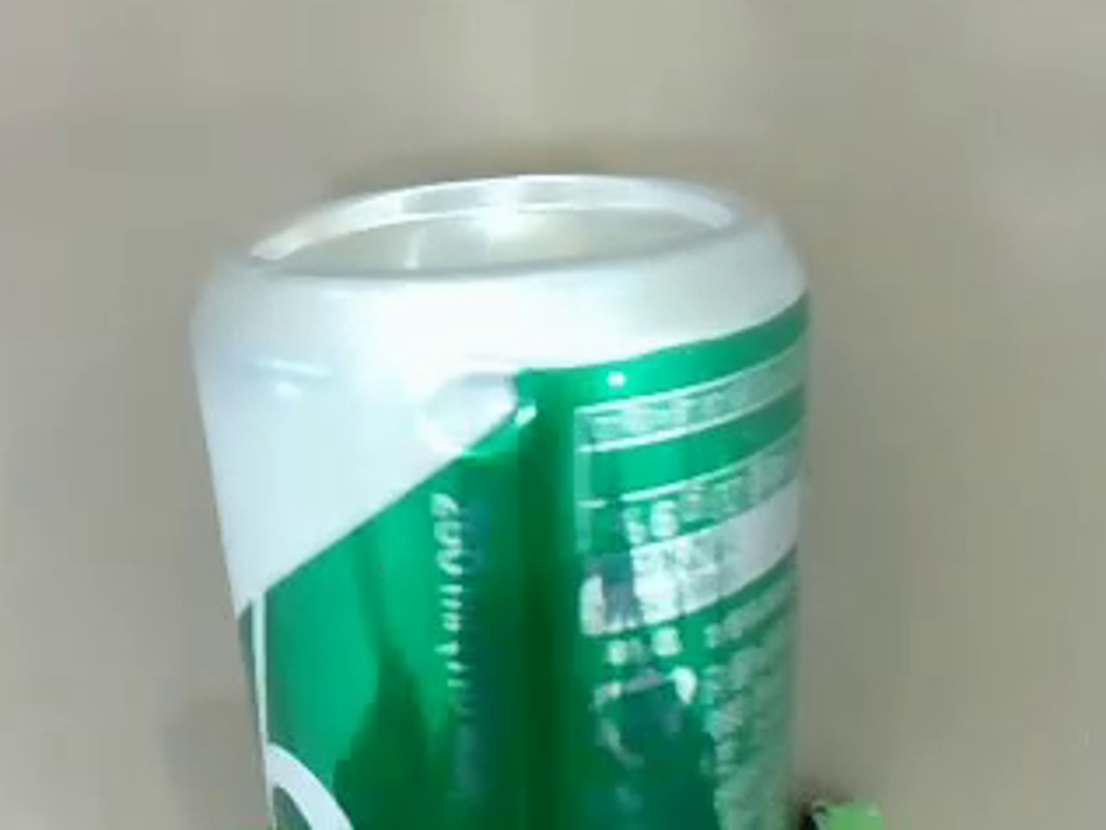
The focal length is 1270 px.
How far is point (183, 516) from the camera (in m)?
0.155
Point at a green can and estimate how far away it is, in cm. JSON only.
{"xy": [533, 628], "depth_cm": 9.5}
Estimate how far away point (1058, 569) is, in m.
0.128
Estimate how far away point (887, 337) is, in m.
0.124
